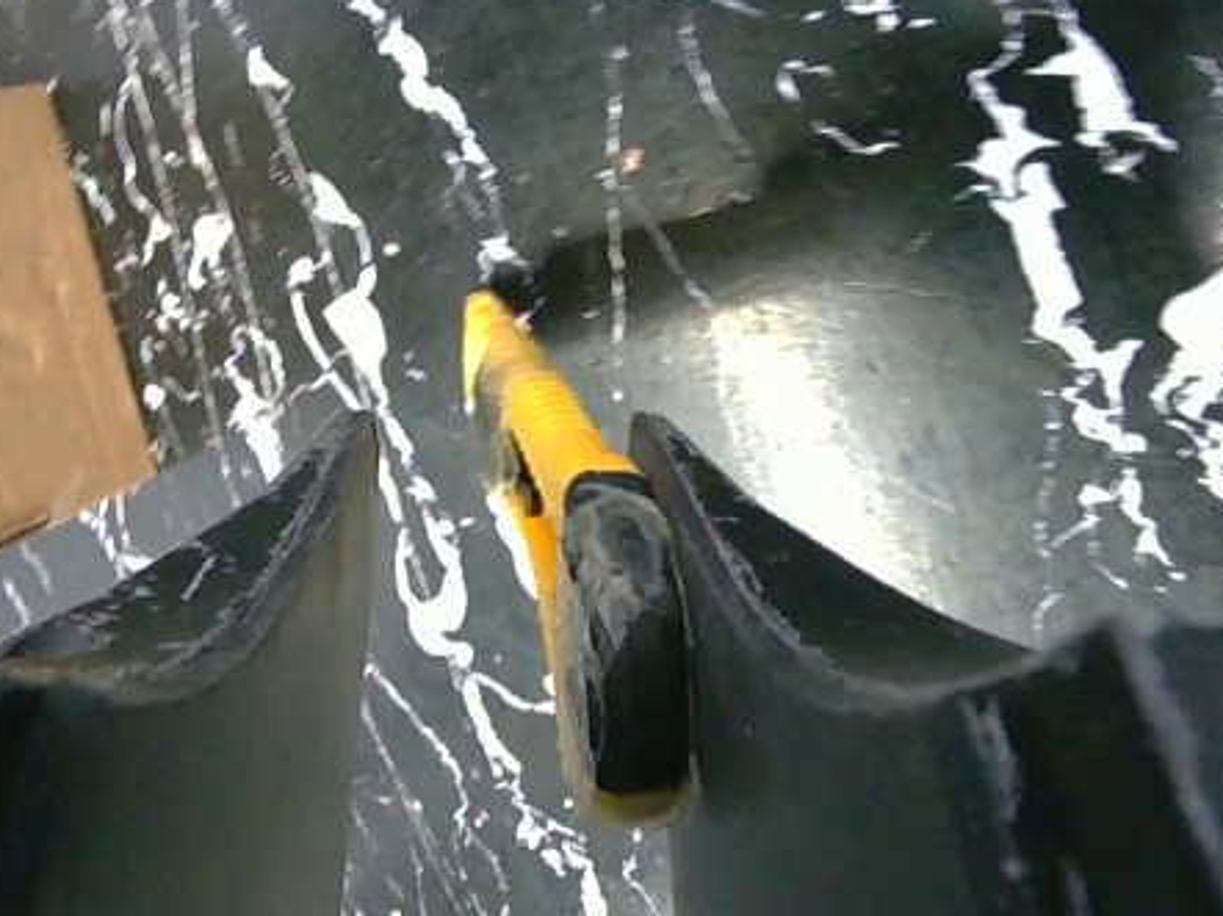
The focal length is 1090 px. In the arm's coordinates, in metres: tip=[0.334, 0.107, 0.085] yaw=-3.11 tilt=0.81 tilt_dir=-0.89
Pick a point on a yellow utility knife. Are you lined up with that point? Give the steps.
Yellow utility knife: at (596, 529)
Spot straight below the gripper: (525, 440)
Offset right in the image: about 0.028 m
Offset up in the image: about 0.005 m (measured parallel to the ground, though from here the point appears below the landing spot)
Image right, in the arm's axes = (cos(yaw), sin(yaw)) = (cos(-3.11), sin(-3.11)) = (-1.000, -0.032)
Image up, in the arm's axes = (-sin(yaw), cos(yaw)) = (0.032, -1.000)
Move = offset right * image right + offset up * image up = 0.028 * (-1.000, -0.032) + 0.005 * (0.032, -1.000) = (-0.028, -0.006) m
New position = tip + move = (0.334, 0.107) + (-0.028, -0.006) = (0.306, 0.101) m
Distance to move = sqrt((-0.028)^2 + (-0.006)^2) = 0.029 m
Lined up (within 0.02 m)? 0.029 >= 0.02, so no
